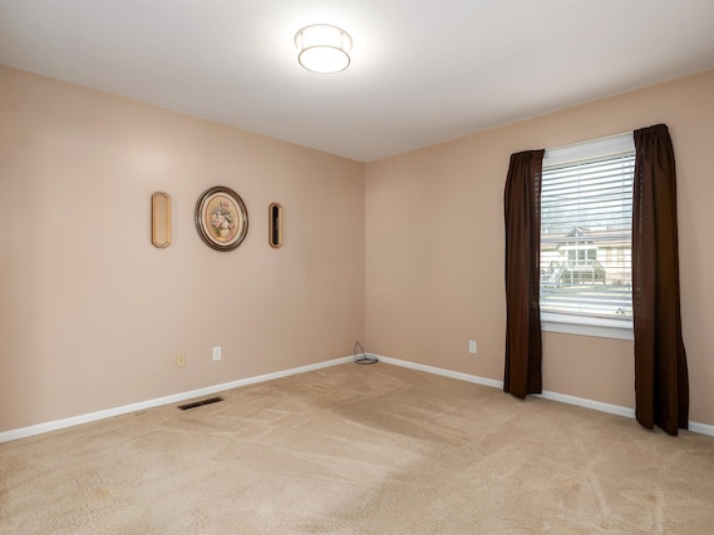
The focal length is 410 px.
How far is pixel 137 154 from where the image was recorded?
3.36 metres

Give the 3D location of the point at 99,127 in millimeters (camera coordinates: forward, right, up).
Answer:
(3170, -1929, 1055)

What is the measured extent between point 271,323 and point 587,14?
11.6ft

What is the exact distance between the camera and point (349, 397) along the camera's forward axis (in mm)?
3609

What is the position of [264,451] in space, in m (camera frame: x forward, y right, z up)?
(2.57, -0.57, -1.14)

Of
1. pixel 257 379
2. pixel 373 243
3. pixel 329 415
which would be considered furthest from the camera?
pixel 373 243

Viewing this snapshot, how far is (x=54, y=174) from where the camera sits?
297 cm

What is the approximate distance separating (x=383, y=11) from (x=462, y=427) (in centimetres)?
266

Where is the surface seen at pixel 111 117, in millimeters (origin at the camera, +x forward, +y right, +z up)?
(3219, -1874, 1149)

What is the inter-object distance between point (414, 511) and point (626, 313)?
7.55 feet

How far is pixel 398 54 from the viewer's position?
8.47 ft

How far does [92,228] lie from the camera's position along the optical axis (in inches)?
123

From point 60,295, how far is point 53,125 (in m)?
1.19

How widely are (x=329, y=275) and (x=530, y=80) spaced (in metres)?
2.83

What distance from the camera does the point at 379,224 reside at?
5.03m

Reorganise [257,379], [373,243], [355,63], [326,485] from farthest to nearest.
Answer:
1. [373,243]
2. [257,379]
3. [355,63]
4. [326,485]

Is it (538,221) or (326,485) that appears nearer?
(326,485)

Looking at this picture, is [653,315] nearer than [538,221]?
Yes

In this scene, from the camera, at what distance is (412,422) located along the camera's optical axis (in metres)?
3.02

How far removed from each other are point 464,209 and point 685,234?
1.83m

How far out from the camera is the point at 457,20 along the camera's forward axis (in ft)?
7.33

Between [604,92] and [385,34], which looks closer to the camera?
[385,34]

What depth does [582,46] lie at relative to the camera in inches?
97.1
